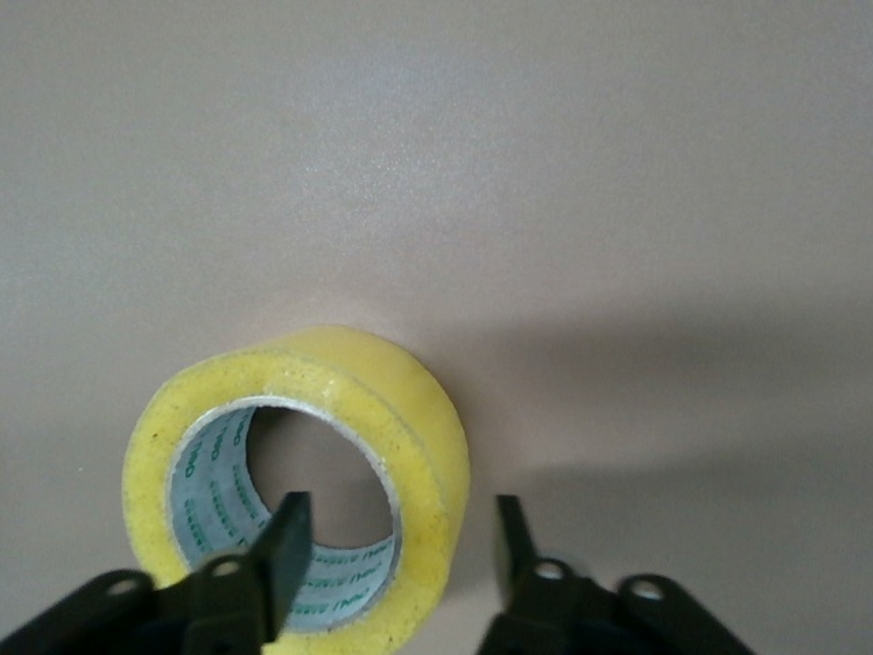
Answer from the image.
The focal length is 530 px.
Prompt: whats the distance gripper tips -> the tape located at (340, 369)
Use a full sentence.
Response: The Euclidean distance from the gripper fingertips to the tape located at (340, 369) is 52 mm.

